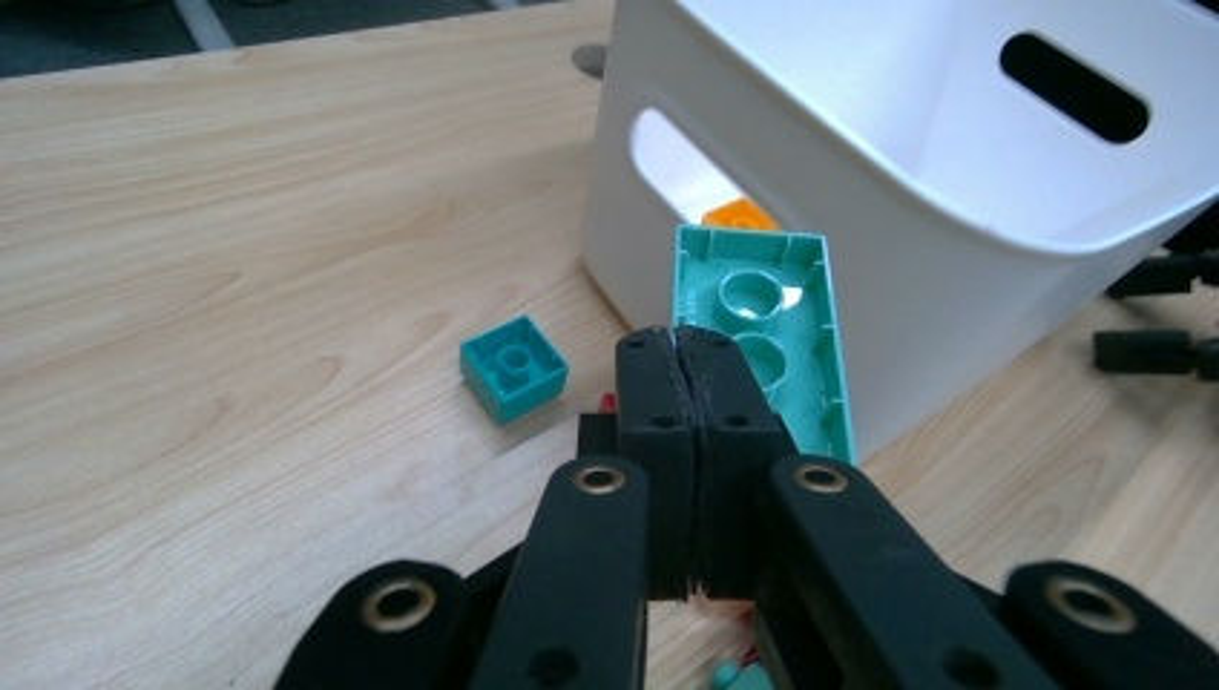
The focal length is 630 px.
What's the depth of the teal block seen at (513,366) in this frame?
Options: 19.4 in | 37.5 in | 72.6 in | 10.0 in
10.0 in
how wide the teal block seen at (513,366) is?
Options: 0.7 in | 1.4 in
1.4 in
